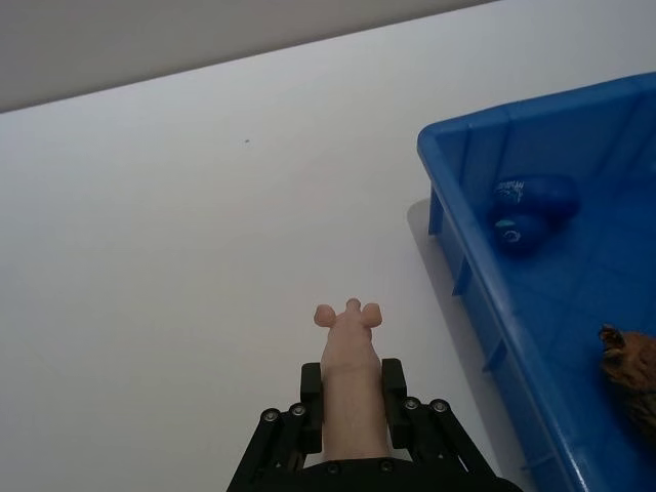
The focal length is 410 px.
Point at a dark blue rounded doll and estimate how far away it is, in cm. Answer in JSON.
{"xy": [528, 210], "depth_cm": 22.5}
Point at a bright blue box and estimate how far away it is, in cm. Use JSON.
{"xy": [574, 339], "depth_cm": 20.6}
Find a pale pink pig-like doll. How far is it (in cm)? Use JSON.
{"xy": [351, 384], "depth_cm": 15.9}
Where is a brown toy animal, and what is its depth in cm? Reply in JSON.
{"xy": [630, 370], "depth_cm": 17.3}
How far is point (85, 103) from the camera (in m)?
0.399
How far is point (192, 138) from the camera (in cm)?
34.7
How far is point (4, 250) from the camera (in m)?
0.296
